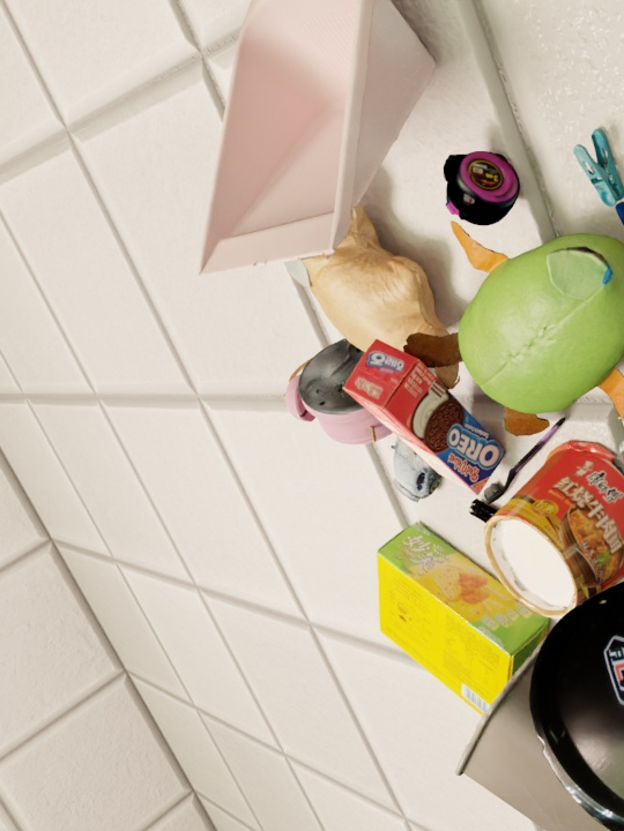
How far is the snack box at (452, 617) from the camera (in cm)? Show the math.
Endpoints: (377, 550), (523, 664)
Physical size ≈ 21.3 cm
Size in pixels = √((523 − 377)² + (664 − 550)²) = 185 px
Focal length ≈ 1060 px
Depth = focal length × physical size / size in pixels = 1060 × 21.3 / 185 = 122.0 cm
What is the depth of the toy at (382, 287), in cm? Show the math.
Endpoints: (347, 230), (447, 333)
Physical size ≈ 13.6 cm
Size in pixels = √((447 − 347)² + (333 − 230)²) = 144 px
Depth = focal length × physical size / size in pixels = 1060 × 13.6 / 144 = 100.1 cm
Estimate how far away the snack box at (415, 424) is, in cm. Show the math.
Endpoints: (361, 357), (494, 472)
Physical size ≈ 16.3 cm
Size in pixels = √((494 − 361)² + (472 − 357)²) = 176 px
Depth = focal length × physical size / size in pixels = 1060 × 16.3 / 176 = 98.2 cm
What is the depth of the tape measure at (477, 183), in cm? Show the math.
Endpoints: (446, 188), (520, 188)
Physical size ≈ 5.9 cm
Size in pixels = 520 − 446 = 74 px
Depth = focal length × physical size / size in pixels = 1060 × 5.9 / 74 = 84.5 cm
